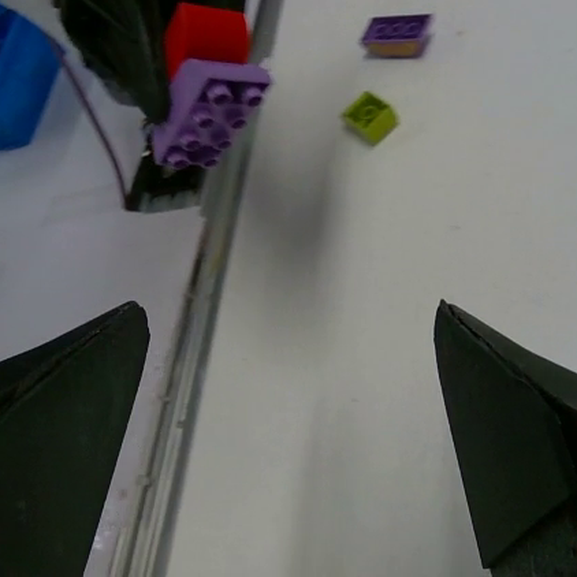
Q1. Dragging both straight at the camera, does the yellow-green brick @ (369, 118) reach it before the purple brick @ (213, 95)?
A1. No

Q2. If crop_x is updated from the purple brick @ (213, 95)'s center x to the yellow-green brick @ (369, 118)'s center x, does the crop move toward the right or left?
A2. Right

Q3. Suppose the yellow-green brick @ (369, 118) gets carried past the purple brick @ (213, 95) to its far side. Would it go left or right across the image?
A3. Left

